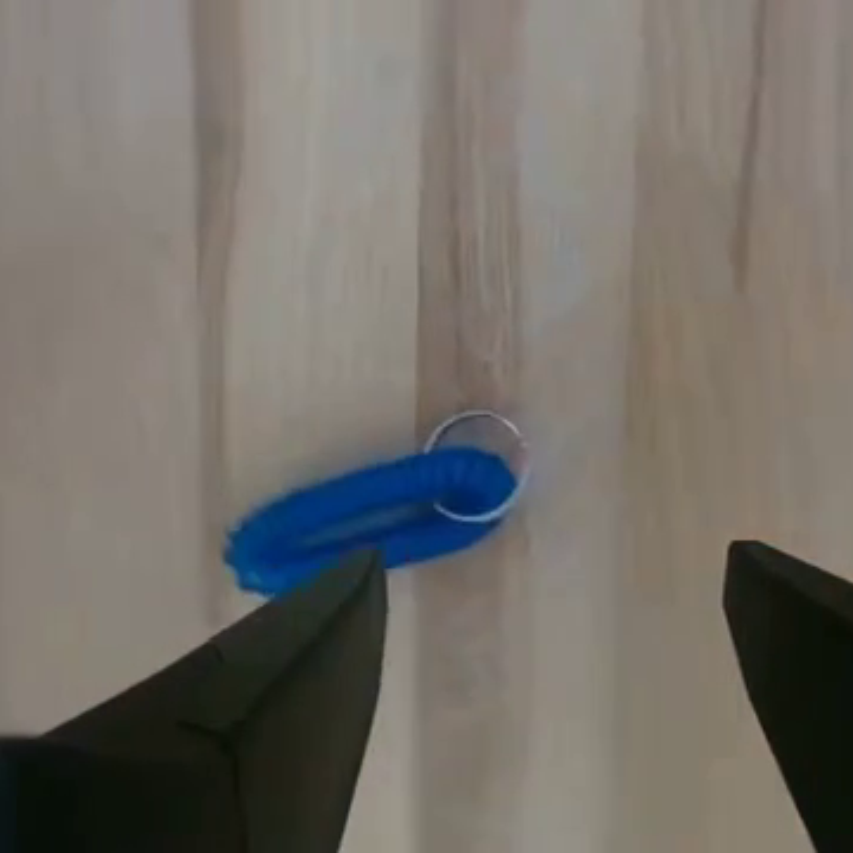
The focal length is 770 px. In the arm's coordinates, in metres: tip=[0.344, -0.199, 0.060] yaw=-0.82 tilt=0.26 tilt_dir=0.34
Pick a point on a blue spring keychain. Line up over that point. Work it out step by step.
Blue spring keychain: at (420, 505)
Where the gripper would land: (500, 496)
Gap right in the image ≈ -0.016 m
Gap up in the image ≈ -0.003 m
Image right, in the arm's axes = (cos(yaw), sin(yaw)) = (cos(-0.82), sin(-0.82)) = (0.682, -0.731)
Image up, in the arm's axes = (-sin(yaw), cos(yaw)) = (0.731, 0.682)
Move = gap right · image right + gap up · image up = -0.016 · (0.682, -0.731) + (-0.003) · (0.731, 0.682) = (-0.013, 0.010) m
Target = tip + move = (0.344, -0.199) + (-0.013, 0.010) = (0.331, -0.189) m
Distance to move = √((-0.013)² + 0.010²) = 0.016 m
Lined up before the move (within 0.02 m)? 0.016 < 0.02, so yes
